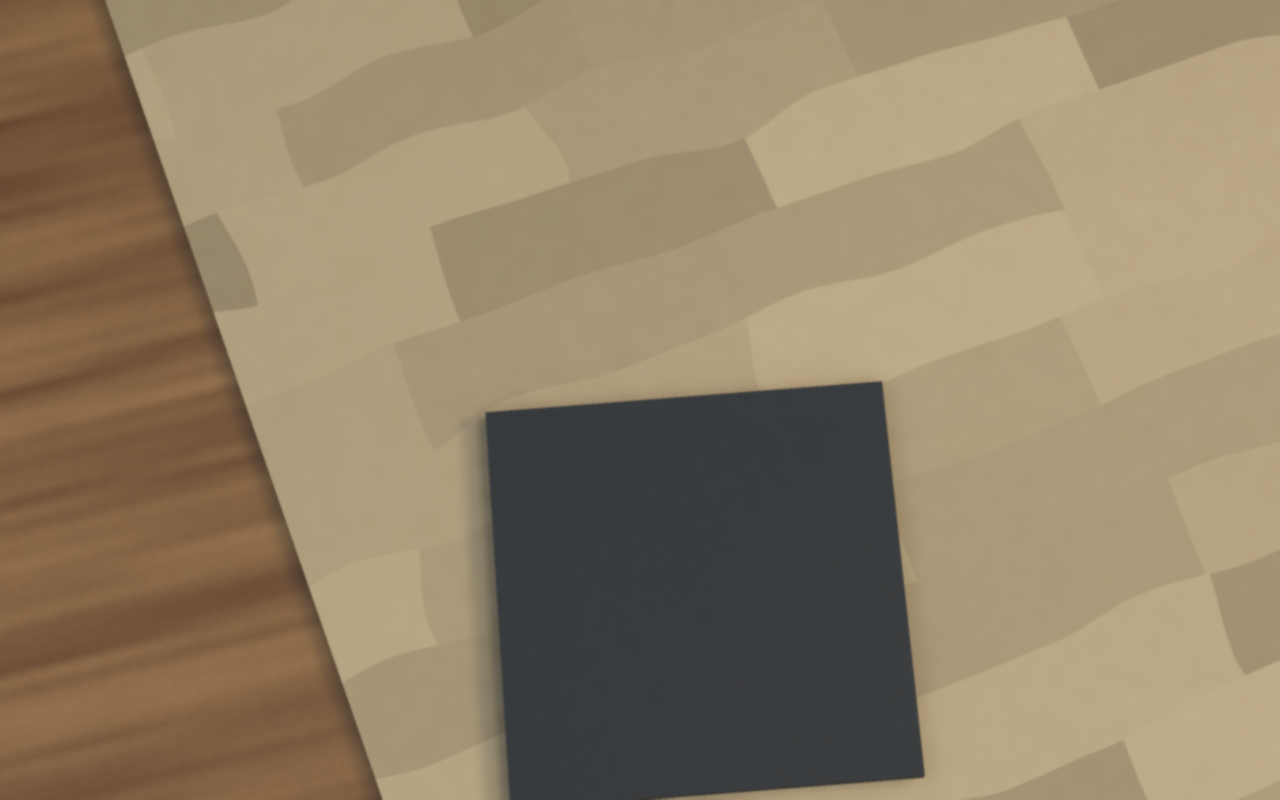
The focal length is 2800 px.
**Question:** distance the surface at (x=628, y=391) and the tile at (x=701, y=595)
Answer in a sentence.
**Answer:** It comes to 3.5 centimetres.

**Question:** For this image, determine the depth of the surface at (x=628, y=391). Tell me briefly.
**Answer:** Somewhere near 43.5 centimetres.

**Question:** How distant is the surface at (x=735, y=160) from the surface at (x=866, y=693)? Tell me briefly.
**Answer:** About 8.9 centimetres apart.

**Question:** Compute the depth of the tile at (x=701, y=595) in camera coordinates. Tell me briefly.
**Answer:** Looks like 42.3 centimetres.

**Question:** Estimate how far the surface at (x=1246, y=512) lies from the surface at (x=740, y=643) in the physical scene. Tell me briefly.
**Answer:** Approximately 8.0 centimetres.

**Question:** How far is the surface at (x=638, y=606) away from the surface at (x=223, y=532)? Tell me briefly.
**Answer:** Close to 6.5 centimetres.

